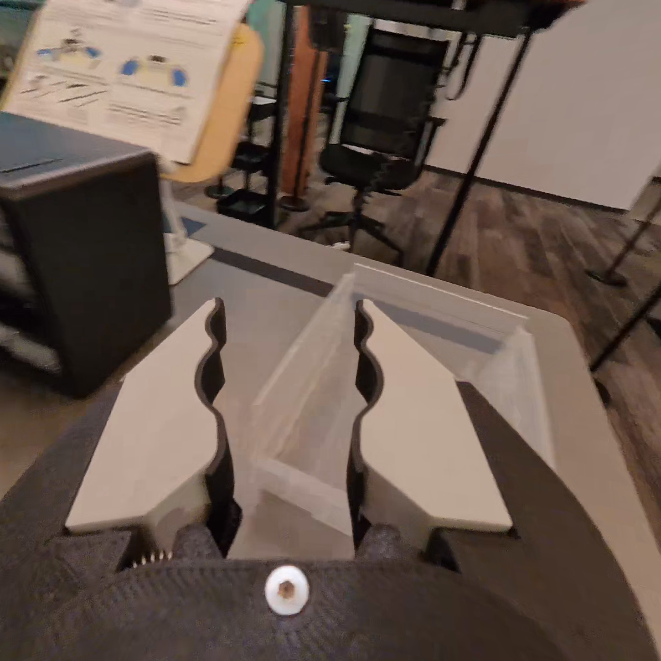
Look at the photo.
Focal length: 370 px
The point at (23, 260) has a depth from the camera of 25cm.
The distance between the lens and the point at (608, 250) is 324cm.
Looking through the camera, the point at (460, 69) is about 321cm away.
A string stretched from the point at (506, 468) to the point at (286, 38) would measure 221cm.
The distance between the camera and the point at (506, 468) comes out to 7cm.
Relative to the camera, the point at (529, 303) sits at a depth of 225cm.
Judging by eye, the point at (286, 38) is 175cm from the camera.
